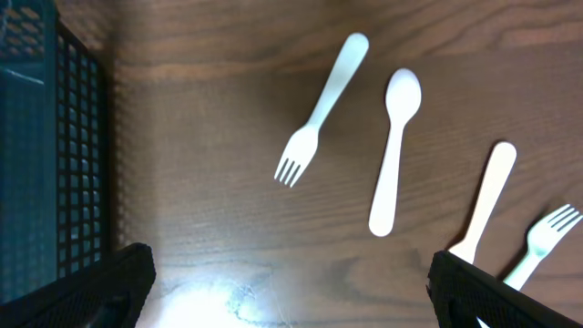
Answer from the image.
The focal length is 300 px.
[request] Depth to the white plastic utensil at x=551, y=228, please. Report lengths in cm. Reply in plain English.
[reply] The white plastic utensil at x=551, y=228 has a depth from the camera of 27.6 cm.
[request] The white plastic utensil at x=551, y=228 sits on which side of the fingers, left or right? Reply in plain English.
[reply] The white plastic utensil at x=551, y=228 lies to the gripper's right.
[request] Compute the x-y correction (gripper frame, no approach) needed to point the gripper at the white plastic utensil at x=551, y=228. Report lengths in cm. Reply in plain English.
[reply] Aligning the claw with the white plastic utensil at x=551, y=228 in the tool frame takes 24.7 cm right and 10.0 cm down.
